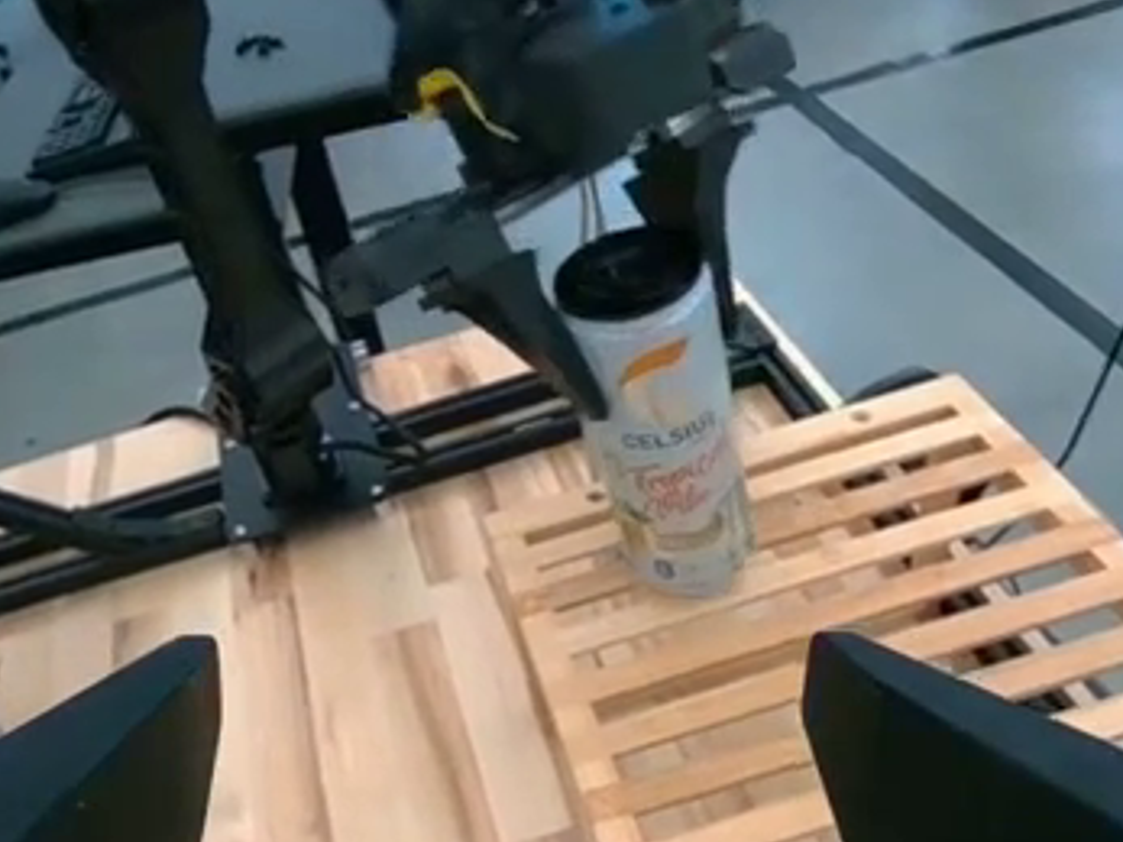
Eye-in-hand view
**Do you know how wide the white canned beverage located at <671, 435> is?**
It's about 5.8 centimetres across.

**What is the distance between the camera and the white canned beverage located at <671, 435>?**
39.7 centimetres from the camera.

